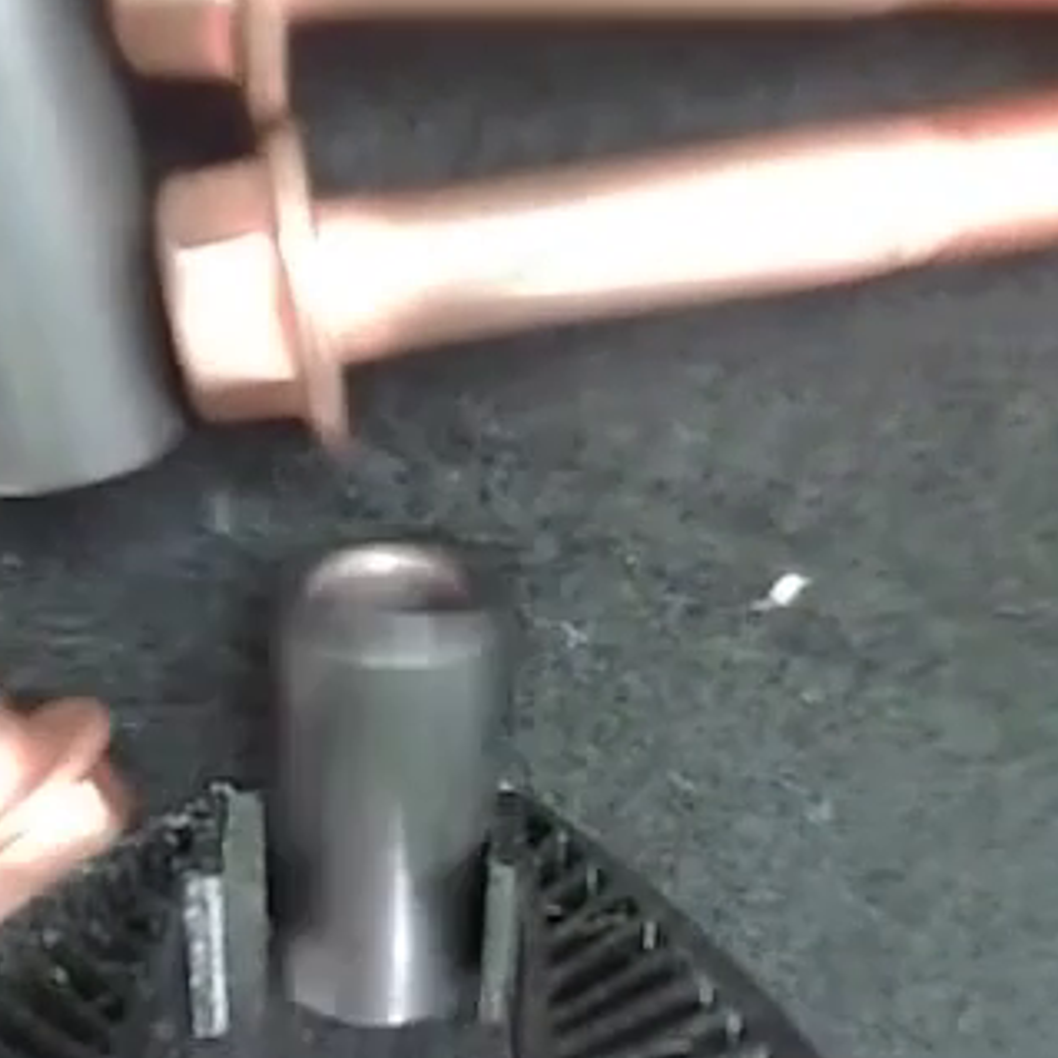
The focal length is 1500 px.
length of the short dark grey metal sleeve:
4.0 cm
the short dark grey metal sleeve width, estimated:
1.8 cm
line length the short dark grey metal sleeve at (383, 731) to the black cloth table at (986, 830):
5.9 cm
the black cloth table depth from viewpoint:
13.4 cm
